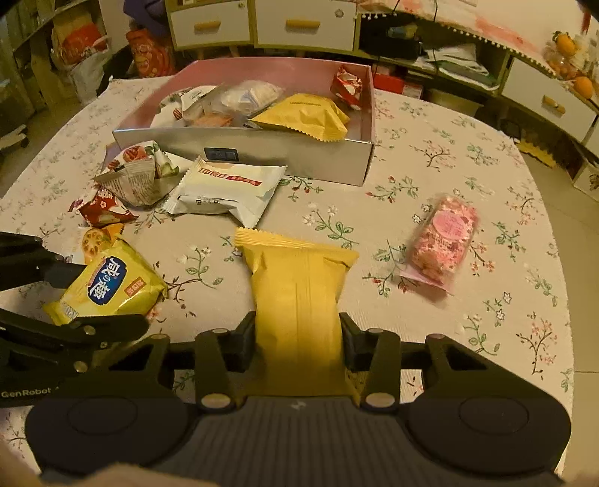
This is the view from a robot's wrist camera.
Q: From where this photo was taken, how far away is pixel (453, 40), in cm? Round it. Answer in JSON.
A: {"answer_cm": 65}
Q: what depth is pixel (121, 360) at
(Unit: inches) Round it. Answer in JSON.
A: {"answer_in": 3}
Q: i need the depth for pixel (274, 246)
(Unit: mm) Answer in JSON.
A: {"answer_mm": 139}
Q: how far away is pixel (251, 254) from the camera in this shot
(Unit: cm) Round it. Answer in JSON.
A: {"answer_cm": 14}
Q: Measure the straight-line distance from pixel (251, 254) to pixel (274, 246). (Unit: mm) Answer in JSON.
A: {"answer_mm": 13}
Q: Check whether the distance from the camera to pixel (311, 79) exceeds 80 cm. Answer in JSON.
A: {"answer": false}
